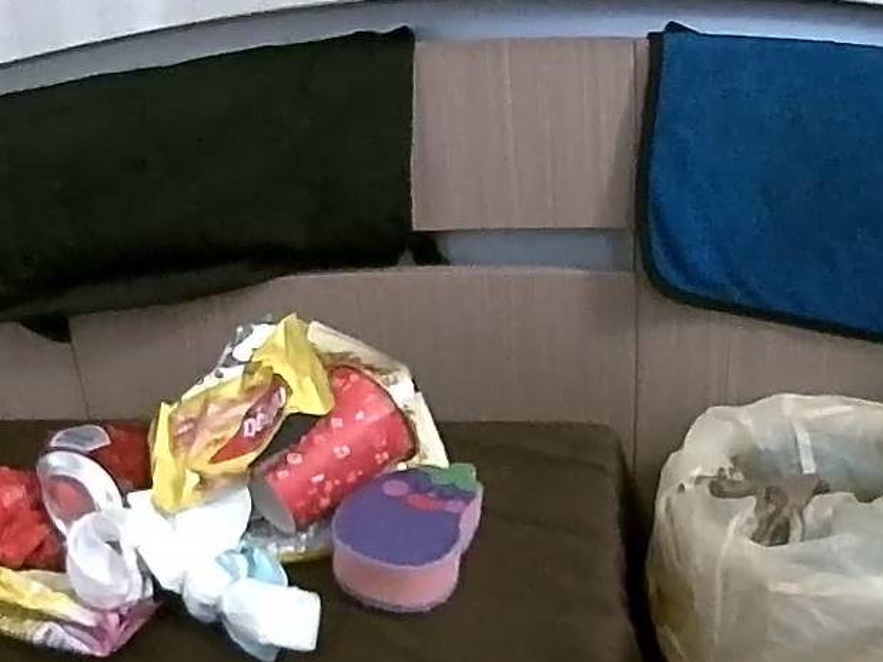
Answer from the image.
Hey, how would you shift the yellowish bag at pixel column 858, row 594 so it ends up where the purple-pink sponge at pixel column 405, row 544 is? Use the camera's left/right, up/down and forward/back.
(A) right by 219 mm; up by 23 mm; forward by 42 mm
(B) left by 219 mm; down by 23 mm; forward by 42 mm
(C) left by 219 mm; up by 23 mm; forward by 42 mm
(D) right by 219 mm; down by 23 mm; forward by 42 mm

C

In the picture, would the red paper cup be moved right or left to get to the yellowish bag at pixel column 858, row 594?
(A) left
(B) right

B

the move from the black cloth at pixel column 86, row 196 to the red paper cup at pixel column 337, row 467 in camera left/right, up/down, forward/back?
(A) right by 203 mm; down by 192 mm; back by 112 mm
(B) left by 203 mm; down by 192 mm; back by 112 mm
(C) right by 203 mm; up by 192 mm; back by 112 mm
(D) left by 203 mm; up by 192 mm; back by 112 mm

A

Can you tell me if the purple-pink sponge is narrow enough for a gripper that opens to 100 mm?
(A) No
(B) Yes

B

